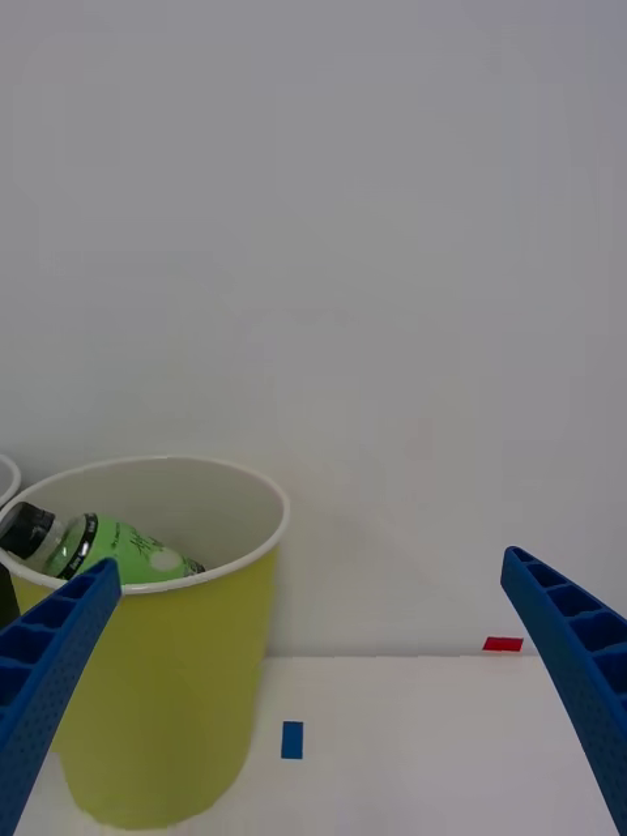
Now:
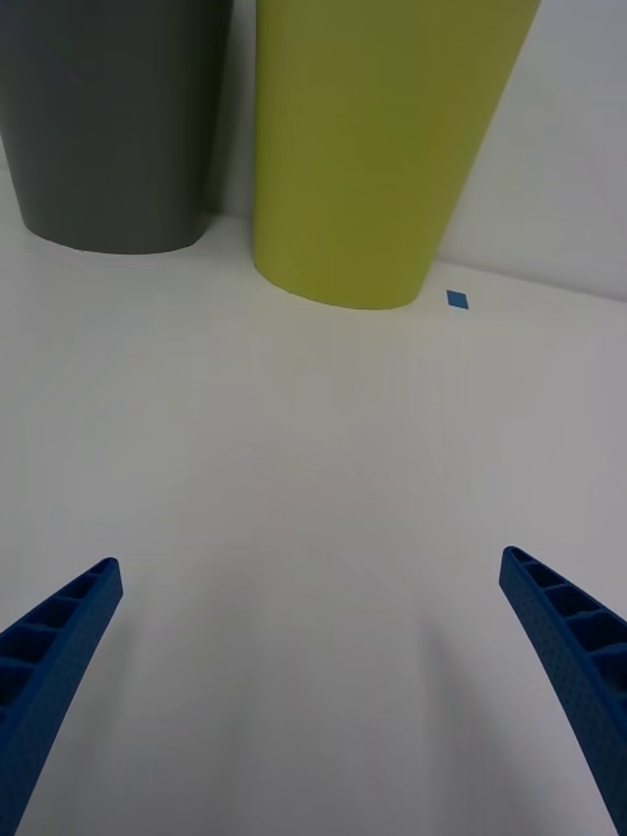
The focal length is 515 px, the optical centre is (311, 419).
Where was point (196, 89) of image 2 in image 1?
out of view
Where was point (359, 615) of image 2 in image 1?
out of view
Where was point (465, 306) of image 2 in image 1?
[301, 748]
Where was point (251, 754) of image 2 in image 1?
out of view
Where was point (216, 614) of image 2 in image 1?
out of view
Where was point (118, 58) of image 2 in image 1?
out of view
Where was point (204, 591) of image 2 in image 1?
out of view
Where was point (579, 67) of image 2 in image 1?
[356, 498]
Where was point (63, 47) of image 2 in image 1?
out of view
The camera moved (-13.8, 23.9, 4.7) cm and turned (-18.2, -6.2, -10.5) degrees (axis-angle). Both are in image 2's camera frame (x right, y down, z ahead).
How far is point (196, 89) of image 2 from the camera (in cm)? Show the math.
Match in image 1: out of view, so can't triangulate
Depth: about 37.5 cm
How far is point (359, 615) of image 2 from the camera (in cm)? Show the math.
Match in image 1: out of view, so can't triangulate
Depth: about 19.4 cm
